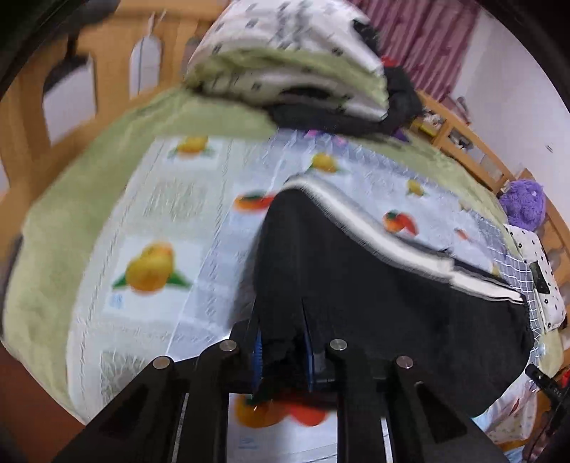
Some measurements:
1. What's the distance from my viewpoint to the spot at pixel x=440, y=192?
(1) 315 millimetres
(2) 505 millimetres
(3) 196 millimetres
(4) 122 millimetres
(2)
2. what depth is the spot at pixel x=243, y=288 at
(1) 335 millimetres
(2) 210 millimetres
(2)
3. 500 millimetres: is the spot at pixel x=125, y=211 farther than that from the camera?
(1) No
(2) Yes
(1)
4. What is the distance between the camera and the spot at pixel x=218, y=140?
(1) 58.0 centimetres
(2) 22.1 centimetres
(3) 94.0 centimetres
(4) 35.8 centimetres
(4)
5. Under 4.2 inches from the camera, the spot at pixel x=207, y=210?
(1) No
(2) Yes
(1)
